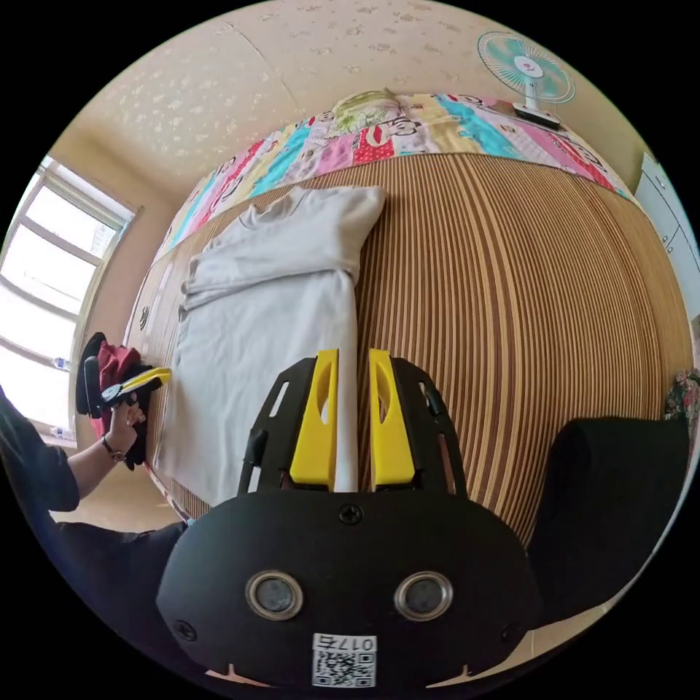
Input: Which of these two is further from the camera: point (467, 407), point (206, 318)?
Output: Point (206, 318)
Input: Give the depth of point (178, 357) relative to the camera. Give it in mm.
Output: 406 mm
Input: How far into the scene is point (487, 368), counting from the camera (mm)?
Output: 204 mm
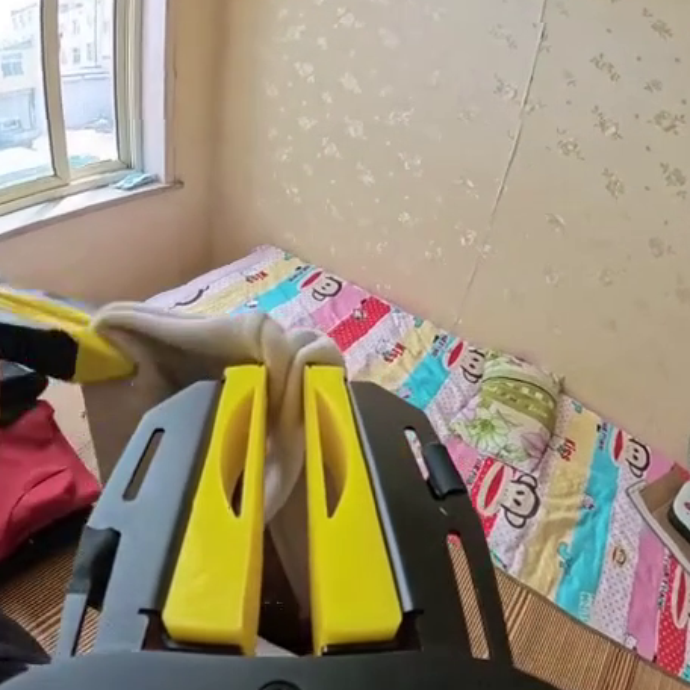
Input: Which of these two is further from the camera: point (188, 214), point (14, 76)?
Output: Point (188, 214)
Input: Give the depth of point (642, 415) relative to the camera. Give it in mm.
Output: 1421 mm
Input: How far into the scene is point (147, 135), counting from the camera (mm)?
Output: 1868 mm
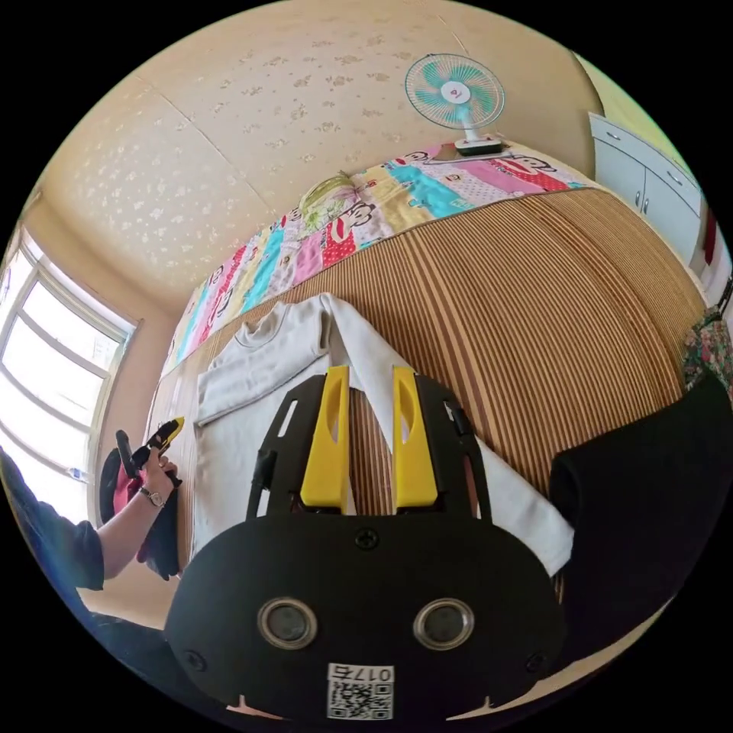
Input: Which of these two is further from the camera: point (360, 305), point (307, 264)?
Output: Point (307, 264)
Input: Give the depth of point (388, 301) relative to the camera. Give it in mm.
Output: 396 mm
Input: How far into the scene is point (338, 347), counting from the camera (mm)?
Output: 377 mm
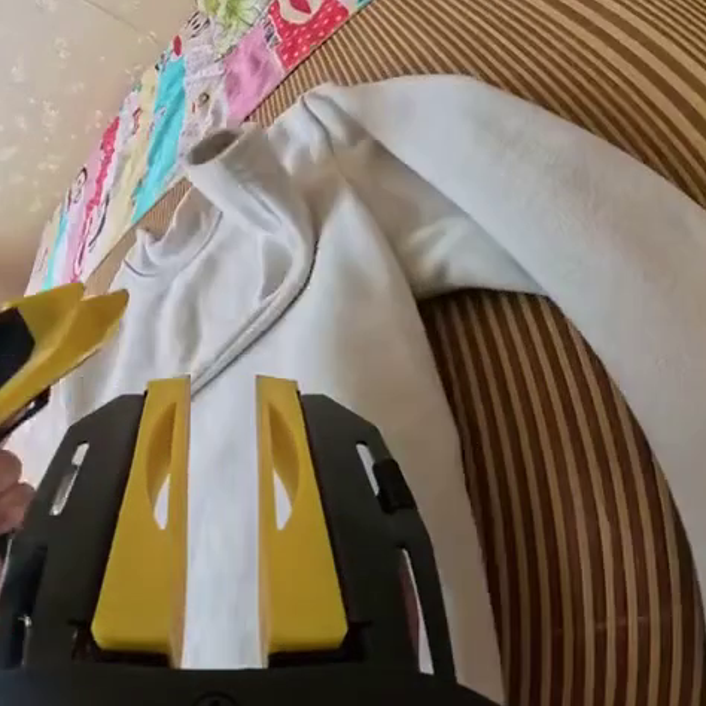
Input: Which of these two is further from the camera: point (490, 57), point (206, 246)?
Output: Point (206, 246)
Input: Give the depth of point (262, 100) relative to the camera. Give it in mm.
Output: 464 mm
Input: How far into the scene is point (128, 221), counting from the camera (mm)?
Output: 626 mm
